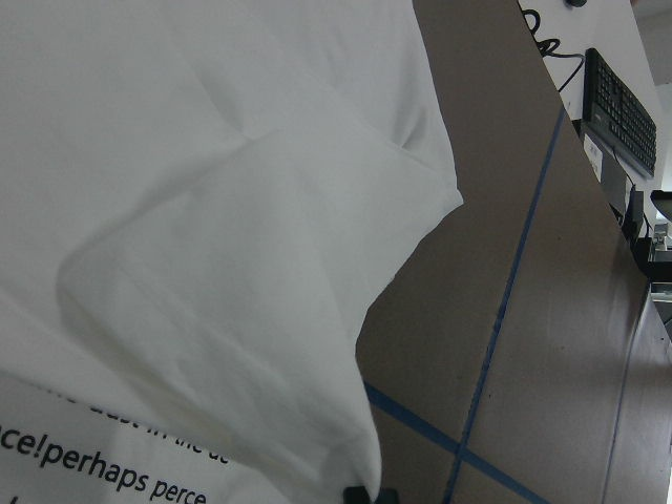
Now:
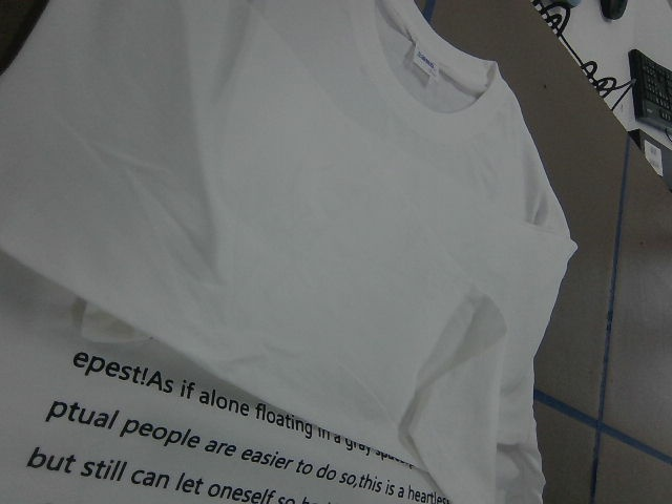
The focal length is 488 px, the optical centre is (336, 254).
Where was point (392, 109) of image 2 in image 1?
out of view
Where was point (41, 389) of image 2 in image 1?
out of view
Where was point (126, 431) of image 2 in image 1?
out of view
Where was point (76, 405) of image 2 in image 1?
out of view
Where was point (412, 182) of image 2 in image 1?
out of view
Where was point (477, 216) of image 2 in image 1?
[301, 97]
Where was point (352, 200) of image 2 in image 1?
out of view
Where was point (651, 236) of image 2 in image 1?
[573, 234]
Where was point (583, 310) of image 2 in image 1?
[462, 292]
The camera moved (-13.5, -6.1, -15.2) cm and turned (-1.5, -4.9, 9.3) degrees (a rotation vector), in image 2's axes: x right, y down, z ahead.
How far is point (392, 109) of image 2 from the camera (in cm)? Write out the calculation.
Same point in image 1: out of view, so can't triangulate
Depth ~ 37.6 cm
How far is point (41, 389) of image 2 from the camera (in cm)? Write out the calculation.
Same point in image 1: out of view, so can't triangulate
Depth ~ 21.3 cm
